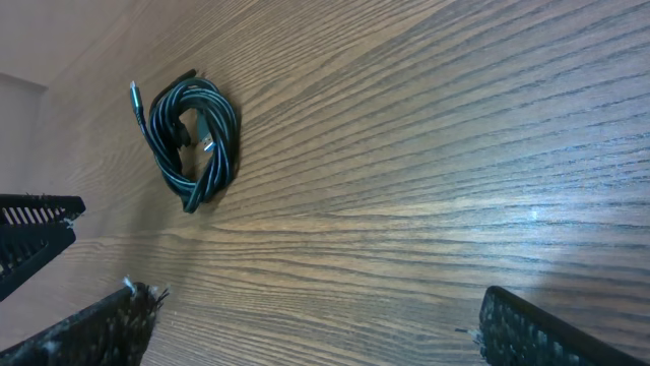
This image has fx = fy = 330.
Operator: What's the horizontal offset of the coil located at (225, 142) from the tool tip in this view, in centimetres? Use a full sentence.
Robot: The lateral move that lines the hand up with the coil located at (225, 142) is 8.5 centimetres to the left.
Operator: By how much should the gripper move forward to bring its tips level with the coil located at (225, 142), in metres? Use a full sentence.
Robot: Along the gripper's pointing direction, the coil located at (225, 142) lies ahead of the fingertips by 0.203 metres.
